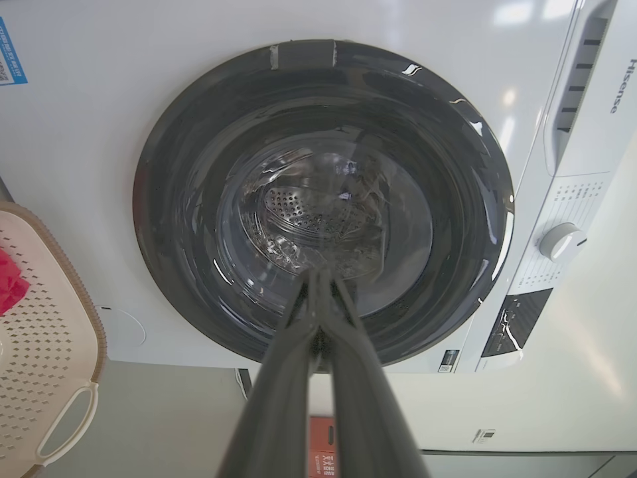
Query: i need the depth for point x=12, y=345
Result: About 46.5 cm.
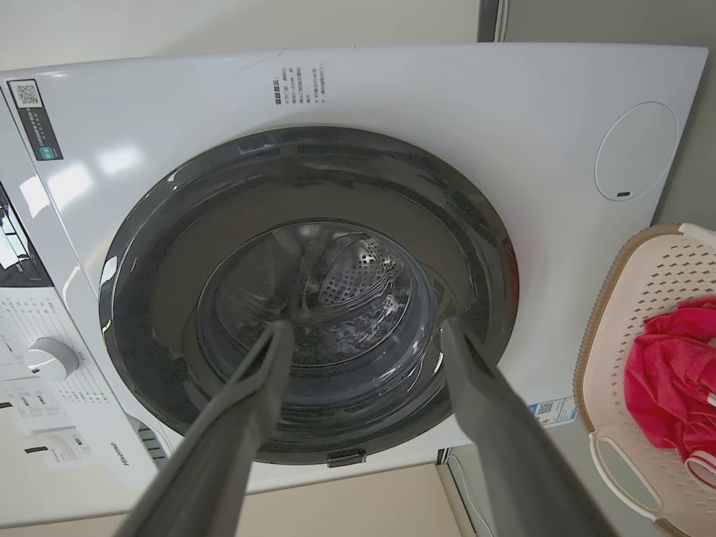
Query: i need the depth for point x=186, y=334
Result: About 41.7 cm.
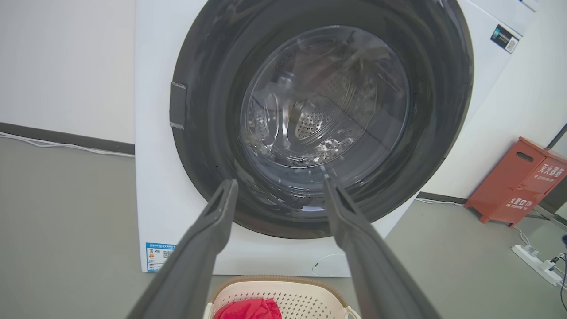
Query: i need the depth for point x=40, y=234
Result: About 54.0 cm.
